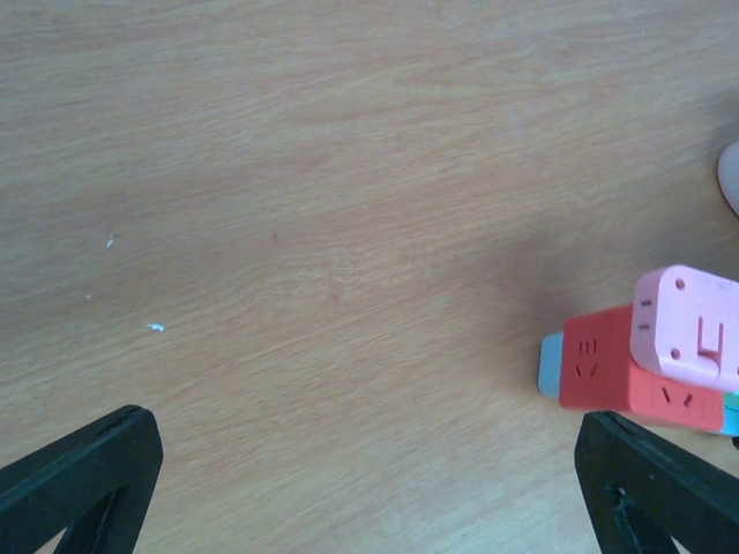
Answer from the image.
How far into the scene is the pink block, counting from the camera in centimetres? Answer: 22.3
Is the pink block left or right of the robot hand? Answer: right
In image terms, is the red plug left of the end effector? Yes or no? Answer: no
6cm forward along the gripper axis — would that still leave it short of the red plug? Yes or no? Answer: yes
